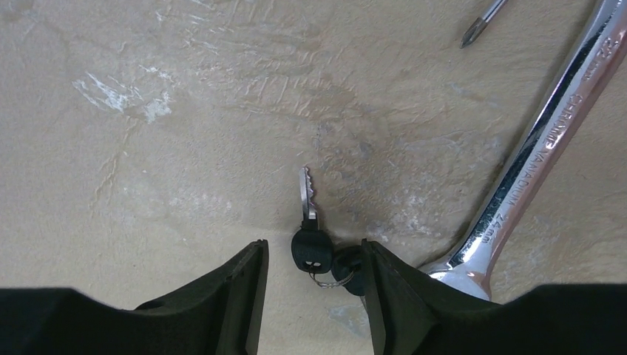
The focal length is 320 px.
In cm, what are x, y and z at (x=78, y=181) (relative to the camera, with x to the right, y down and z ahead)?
(-12.4, 0.0, 16.3)

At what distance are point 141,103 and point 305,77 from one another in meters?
0.077

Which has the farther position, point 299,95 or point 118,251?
point 118,251

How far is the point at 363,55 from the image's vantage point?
13.5 centimetres

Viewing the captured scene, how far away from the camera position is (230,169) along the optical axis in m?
0.156

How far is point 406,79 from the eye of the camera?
13.8cm

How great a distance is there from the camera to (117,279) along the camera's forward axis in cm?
18.3

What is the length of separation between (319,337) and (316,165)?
0.106m

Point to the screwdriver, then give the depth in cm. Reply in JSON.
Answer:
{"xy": [484, 20], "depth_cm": 12.3}

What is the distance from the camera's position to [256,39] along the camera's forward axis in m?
0.136

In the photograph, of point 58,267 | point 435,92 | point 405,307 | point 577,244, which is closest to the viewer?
point 405,307

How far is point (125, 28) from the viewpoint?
0.137 meters

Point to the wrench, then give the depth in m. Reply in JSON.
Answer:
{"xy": [531, 155], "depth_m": 0.140}

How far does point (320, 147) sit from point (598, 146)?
0.411 feet

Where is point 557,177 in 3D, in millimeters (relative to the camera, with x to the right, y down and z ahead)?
(111, -2, 148)

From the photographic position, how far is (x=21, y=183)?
0.543 feet

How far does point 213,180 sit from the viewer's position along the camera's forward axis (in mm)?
159

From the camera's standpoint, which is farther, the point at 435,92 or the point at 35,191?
the point at 35,191

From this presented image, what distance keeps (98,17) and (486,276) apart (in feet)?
0.710
